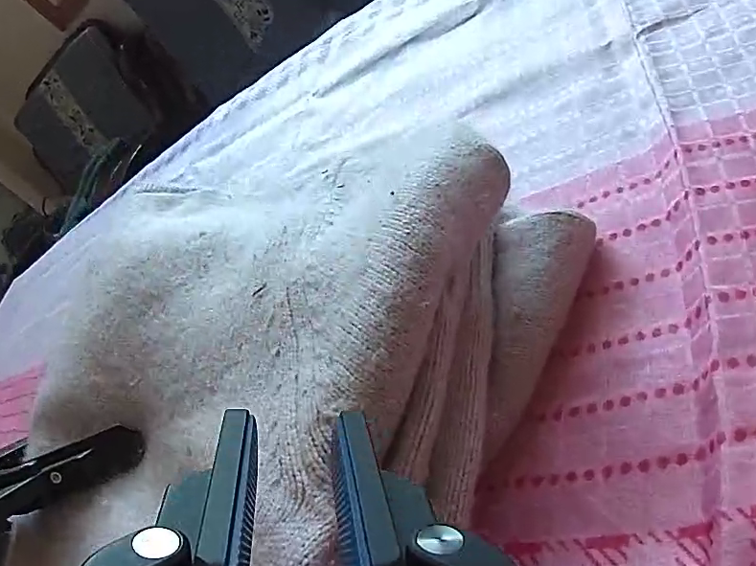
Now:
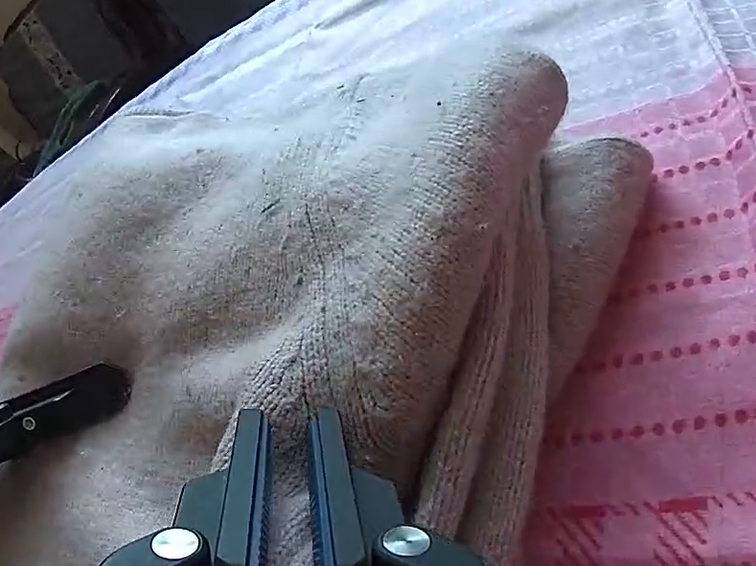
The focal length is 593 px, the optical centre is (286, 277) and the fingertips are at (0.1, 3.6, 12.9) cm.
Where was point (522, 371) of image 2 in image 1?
[460, 428]
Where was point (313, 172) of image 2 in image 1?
[295, 258]
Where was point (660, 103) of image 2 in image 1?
[610, 167]
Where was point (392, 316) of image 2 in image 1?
[352, 376]
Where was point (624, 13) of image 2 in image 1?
[583, 76]
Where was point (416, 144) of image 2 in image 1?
[372, 230]
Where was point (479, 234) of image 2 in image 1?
[423, 309]
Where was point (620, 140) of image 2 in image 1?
[561, 213]
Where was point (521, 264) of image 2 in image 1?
[465, 332]
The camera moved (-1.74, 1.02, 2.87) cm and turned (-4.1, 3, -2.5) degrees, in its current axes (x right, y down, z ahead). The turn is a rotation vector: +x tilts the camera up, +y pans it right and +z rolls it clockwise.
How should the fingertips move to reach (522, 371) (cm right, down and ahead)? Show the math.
Match in image 1: (460, 428)
Lens distortion: large, but it has little effect on this depth
Without the rotation = (460, 428) rotated by (4.1, -3, 2.5) degrees = (419, 388)
Parallax in x = 419 − 522 = -103 px
Pixels from centre = 419 − 286 = 133 px
Depth = (focal length × move right − pixels from centre × move ahead) / parallax = (593 × (-1.74) − 133 × 2.87) / (-103) = (-1031.82 − 381.71) / (-103) = -1413.53 / (-103) = 13.7 cm
Right of the camera ≈ 5.8 cm
Down from the camera ≈ 2.3 cm
Offset = (right, down, depth) − fingertips = (5.8, 2.3, 13.7) − (0.1, 3.6, 12.9) = (5.7, -1.3, 0.8) cm
Is that point where the fingertips would close? no
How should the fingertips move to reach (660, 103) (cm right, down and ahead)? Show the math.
Match in image 1: (610, 167)
Lens distortion: too large to triangulate
Estimated depth ≈ 16.9 cm
Right of the camera ≈ 13.0 cm
Down from the camera ≈ -6.0 cm
Offset = (right, down, depth) − fingertips = (13.0, -6.0, 16.9) − (0.1, 3.6, 12.9) = (12.9, -9.6, 4.0) cm
Is that point where the fingertips would close? no
